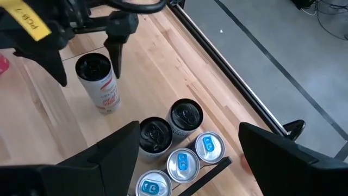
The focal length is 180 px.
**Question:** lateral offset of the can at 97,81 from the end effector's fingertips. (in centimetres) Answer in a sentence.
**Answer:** The side offset from the fingertips to the can at 97,81 works out to 13.8 cm left.

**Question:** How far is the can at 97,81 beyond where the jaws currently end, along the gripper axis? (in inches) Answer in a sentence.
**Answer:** The fingertips would come level with the can at 97,81 after a forward move of 7.0 in.

